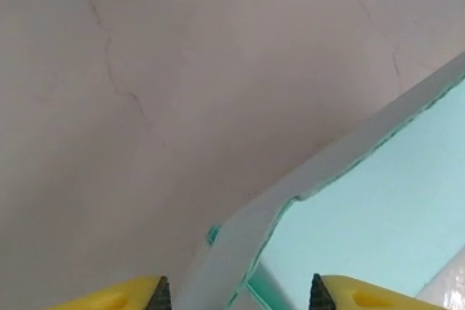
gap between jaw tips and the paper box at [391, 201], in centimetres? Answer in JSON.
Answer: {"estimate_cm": 5}
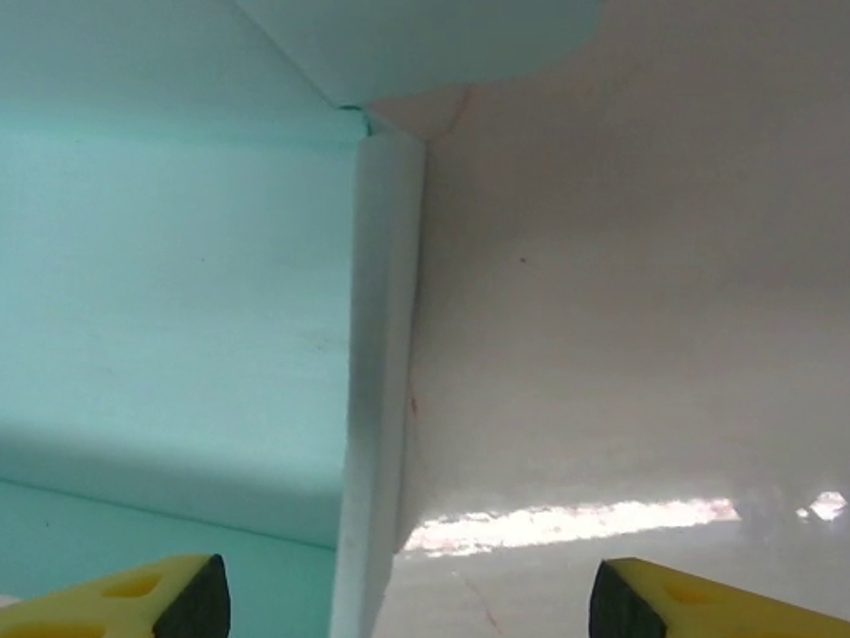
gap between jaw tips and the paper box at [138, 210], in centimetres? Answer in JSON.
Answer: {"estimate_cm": 11}
